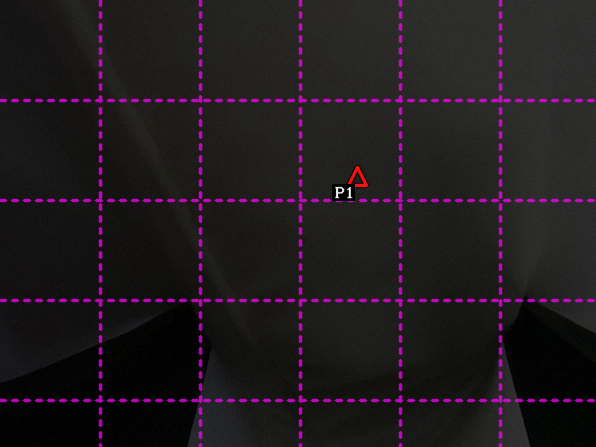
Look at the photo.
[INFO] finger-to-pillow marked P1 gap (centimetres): 4.7
